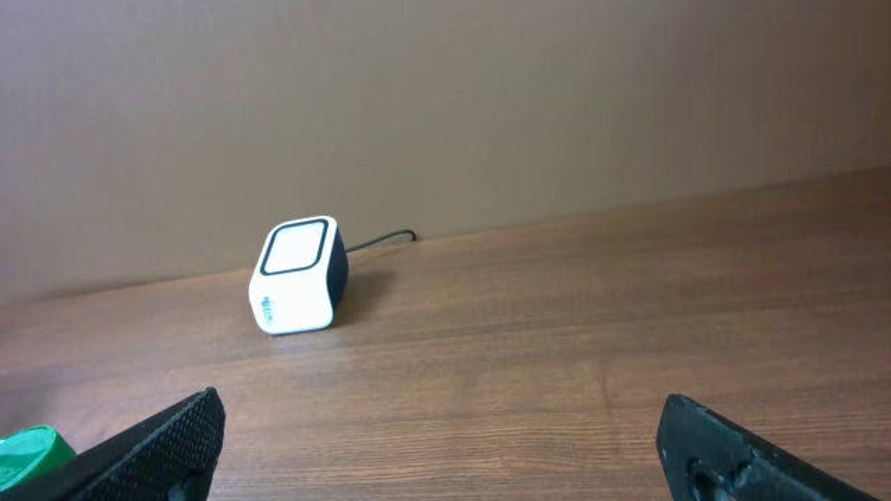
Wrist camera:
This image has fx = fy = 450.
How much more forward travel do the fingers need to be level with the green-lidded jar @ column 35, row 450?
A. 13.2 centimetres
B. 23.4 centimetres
A
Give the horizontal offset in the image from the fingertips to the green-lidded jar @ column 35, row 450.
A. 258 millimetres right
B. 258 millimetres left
B
